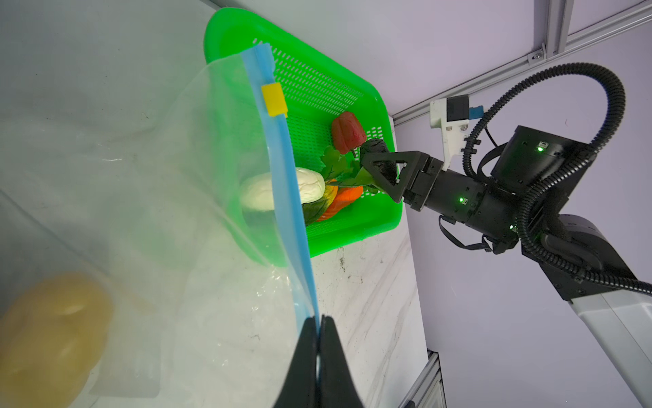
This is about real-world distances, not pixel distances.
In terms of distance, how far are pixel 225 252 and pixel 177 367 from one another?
11.7 centimetres

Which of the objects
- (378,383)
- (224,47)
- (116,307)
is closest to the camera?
(116,307)

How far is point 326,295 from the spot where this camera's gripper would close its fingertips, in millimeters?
334

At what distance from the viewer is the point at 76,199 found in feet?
0.67

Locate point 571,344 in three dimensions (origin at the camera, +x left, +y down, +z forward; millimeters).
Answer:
(-585, 312, 532)

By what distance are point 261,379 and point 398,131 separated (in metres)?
0.75

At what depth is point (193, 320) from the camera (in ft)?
0.83

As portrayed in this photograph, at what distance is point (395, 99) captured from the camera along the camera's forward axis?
0.68 meters

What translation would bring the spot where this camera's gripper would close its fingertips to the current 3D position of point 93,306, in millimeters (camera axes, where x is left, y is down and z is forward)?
(197, 36, 106)

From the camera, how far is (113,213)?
8.66 inches

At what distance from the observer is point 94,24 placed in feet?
0.76

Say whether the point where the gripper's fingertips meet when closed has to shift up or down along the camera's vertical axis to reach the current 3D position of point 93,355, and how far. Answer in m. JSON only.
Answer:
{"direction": "down", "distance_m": 0.072}

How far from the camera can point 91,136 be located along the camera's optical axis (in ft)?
0.71

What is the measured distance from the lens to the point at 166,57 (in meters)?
0.28

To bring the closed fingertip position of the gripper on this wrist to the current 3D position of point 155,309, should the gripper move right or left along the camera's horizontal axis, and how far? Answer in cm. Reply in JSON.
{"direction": "left", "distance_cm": 16.6}

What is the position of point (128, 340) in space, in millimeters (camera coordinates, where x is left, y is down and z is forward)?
(179, 122, 214)

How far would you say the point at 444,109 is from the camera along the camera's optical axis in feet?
0.97

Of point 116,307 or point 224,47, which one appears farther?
point 224,47

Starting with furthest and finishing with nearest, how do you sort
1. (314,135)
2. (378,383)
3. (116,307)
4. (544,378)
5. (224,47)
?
(544,378), (378,383), (314,135), (224,47), (116,307)

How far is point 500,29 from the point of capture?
0.47 metres

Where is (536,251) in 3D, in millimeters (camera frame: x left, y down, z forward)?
(-229, 50, 241)

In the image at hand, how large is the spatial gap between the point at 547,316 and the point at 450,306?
21.5 centimetres

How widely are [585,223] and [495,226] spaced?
8.6cm

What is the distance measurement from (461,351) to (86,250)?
876mm

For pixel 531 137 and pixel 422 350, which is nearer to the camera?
pixel 531 137

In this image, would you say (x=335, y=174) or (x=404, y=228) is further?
(x=404, y=228)

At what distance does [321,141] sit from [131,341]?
38.4 cm
